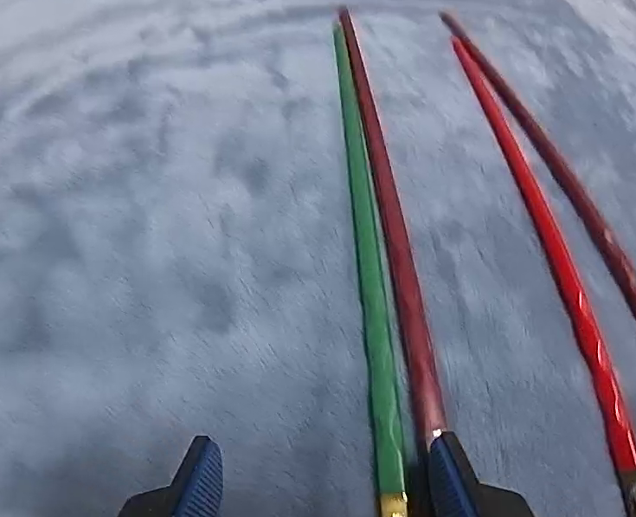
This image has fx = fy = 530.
- Depth reading at the green chopstick located at [364, 264]?
- 6.3 inches
- Compare the depth of the surface at [448, 482] and the surface at [128, 122]; which is closer to the camera?
- the surface at [448, 482]
- How far back from the lens is the surface at [434, 94]?
- 8.4 inches
- If I'm looking through this camera, how far away is the surface at [417, 512]?
- 4.9 inches
- What's the depth to the surface at [39, 501]?
- 4.5 inches
- Give me the range from the camera to the surface at [258, 146].
- 7.3 inches
- Checking: how far is the green chopstick located at [364, 264] from the surface at [39, 501]?
- 4.6 inches
